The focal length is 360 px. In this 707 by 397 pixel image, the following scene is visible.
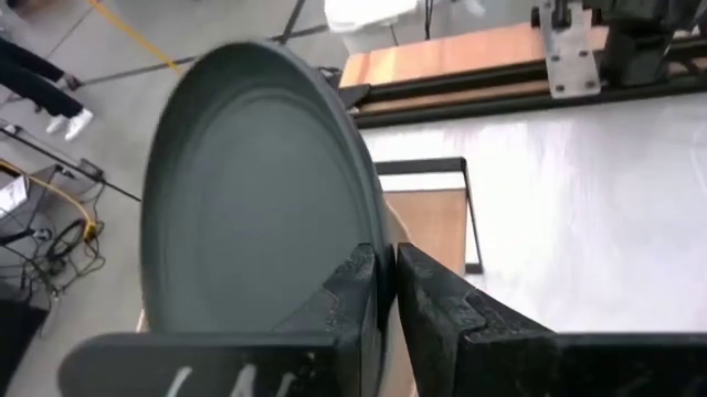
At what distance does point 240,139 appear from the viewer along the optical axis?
16.4 cm

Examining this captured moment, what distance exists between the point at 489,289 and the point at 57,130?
11.584ft

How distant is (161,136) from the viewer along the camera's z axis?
0.605ft

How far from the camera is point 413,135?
44.2 cm

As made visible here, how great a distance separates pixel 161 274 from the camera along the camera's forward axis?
0.651 feet

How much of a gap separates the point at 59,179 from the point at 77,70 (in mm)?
1356

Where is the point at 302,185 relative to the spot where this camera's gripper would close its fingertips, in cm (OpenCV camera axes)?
(-3.1, -2.5, 3.0)

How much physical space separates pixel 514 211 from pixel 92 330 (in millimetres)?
1943

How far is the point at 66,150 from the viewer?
258.9cm

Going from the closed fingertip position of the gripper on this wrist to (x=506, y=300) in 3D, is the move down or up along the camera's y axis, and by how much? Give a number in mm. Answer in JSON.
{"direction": "down", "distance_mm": 69}

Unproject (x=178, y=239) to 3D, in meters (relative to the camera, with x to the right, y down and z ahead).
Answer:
(-0.097, 0.021, 0.194)

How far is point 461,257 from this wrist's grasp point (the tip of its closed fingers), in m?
0.103

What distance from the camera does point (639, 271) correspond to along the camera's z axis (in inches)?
11.31

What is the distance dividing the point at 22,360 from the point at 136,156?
117.9 centimetres

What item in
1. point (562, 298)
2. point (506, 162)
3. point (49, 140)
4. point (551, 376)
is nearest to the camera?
point (551, 376)

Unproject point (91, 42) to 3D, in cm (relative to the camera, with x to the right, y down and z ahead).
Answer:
(-256.0, -153.4, 341.0)

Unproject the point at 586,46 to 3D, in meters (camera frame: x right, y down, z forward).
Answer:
(0.253, -0.170, 0.389)

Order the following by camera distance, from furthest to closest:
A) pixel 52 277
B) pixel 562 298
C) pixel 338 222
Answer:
pixel 52 277, pixel 562 298, pixel 338 222

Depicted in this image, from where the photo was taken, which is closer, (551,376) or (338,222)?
(551,376)

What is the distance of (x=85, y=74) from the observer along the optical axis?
3.068m

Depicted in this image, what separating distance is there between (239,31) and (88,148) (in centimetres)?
133.8

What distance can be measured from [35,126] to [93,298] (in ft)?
6.741

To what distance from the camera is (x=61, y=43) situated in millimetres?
3680

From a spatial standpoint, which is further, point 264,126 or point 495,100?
point 495,100

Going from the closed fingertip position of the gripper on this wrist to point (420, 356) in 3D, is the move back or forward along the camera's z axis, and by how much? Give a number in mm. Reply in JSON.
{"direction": "back", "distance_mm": 25}

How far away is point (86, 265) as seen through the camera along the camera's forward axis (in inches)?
73.39

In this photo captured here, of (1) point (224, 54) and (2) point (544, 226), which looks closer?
(1) point (224, 54)
